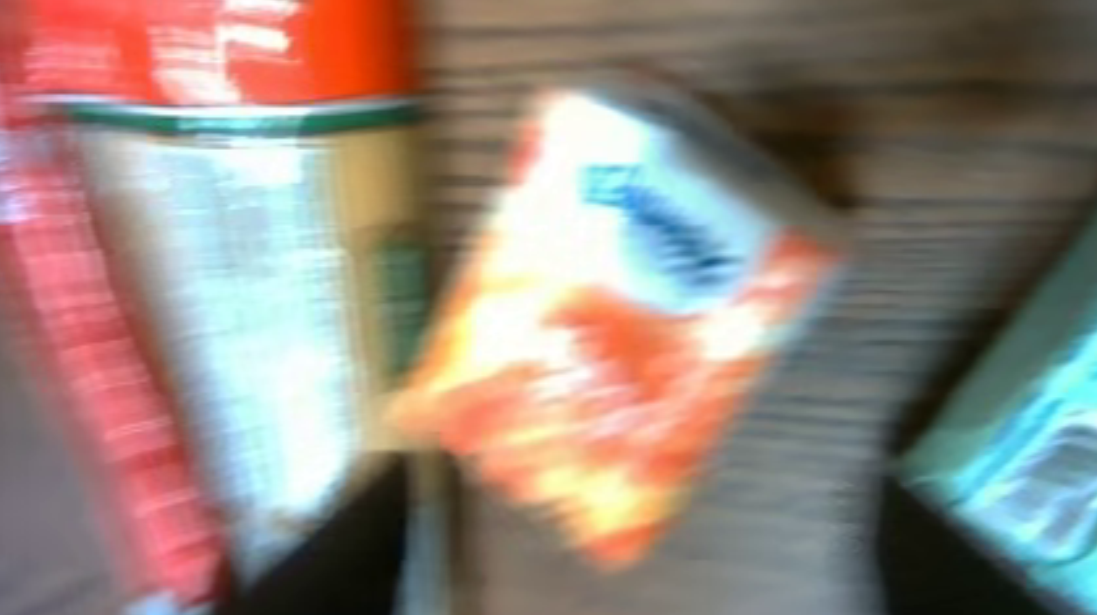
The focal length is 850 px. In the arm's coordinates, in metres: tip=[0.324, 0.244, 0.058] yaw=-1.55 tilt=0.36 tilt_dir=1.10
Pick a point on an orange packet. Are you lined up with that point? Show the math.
Orange packet: at (608, 338)
Going straight down, the gripper lands at: (725, 349)
Offset right in the image ≈ -0.019 m
Offset up in the image ≈ -0.001 m
Image right, in the arm's axes = (cos(yaw), sin(yaw)) = (cos(-1.55), sin(-1.55)) = (0.021, -1.000)
Image up, in the arm's axes = (-sin(yaw), cos(yaw)) = (1.000, 0.021)
Move = offset right × image right + offset up × image up = -0.019 × (0.021, -1.000) + (-0.001) × (1.000, 0.021) = (-0.001, 0.019) m
New position = tip + move = (0.324, 0.244) + (-0.001, 0.019) = (0.323, 0.263) m
Length of the move = √((-0.001)² + 0.019²) = 0.019 m
Lined up (within 0.02 m)? 0.019 < 0.02, so yes
